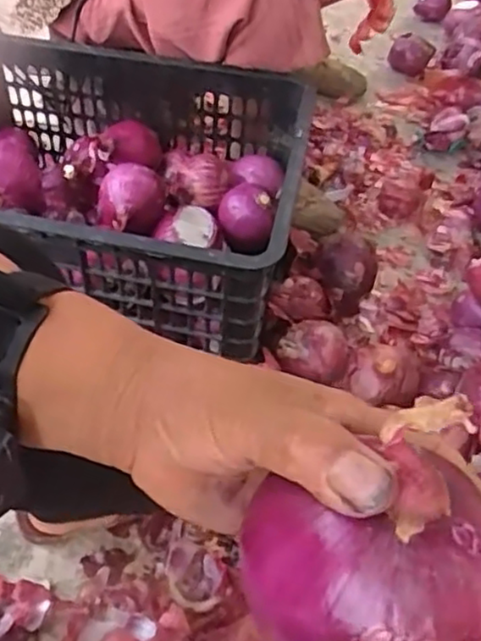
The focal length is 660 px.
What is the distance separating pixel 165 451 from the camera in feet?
0.811

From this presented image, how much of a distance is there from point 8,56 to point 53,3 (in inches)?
3.81

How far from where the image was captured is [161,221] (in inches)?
30.31

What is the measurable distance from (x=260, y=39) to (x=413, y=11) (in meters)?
0.802

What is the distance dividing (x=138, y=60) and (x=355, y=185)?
43.0cm

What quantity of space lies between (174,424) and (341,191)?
903 mm

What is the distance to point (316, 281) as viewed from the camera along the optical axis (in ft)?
2.973

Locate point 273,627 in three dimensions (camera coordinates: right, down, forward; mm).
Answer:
(10, 93, 211)

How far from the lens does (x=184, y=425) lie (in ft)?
0.776

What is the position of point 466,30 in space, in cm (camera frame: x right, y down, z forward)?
(44.8, -57.9, 130.2)

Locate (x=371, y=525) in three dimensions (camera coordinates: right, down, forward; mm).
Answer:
(38, 59, 199)

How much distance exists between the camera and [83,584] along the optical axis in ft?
2.329

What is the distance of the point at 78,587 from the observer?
0.709 m

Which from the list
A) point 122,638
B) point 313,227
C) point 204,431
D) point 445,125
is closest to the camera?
point 204,431

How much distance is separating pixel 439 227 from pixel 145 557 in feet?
2.164

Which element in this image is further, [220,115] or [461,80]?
[461,80]

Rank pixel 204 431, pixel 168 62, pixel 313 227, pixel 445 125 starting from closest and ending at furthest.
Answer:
pixel 204 431 → pixel 168 62 → pixel 313 227 → pixel 445 125

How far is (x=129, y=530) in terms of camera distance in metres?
0.745

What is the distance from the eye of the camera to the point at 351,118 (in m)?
1.251

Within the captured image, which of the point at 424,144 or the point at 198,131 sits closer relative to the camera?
the point at 198,131

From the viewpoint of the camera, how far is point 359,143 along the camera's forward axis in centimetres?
117.3

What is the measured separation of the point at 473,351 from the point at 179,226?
15.59 inches

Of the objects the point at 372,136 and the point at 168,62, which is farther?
the point at 372,136
